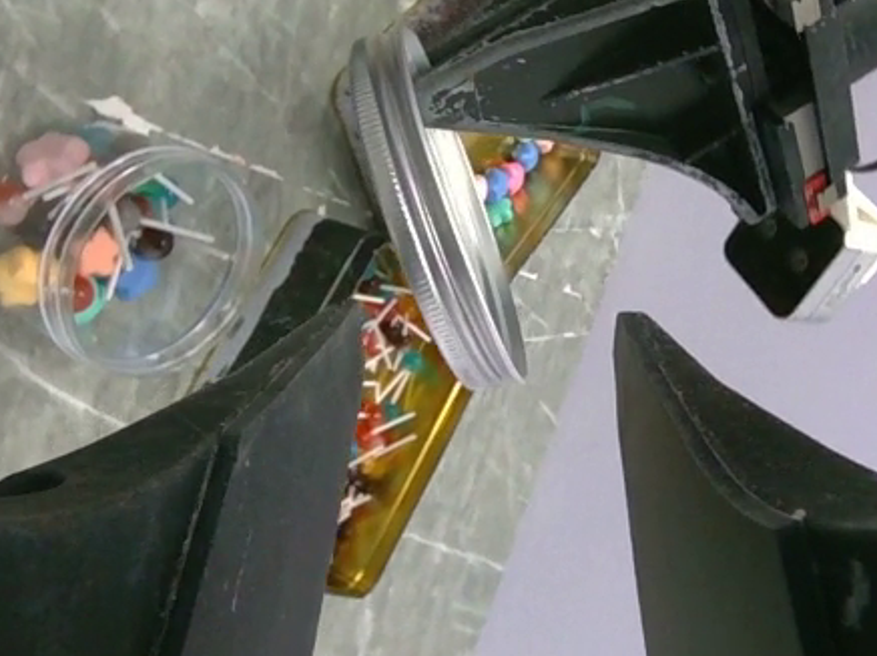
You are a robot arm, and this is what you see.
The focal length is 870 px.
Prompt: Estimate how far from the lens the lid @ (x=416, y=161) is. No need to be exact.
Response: 21 centimetres

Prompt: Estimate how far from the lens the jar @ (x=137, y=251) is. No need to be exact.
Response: 34 centimetres

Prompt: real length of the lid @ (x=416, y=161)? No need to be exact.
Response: 9 centimetres

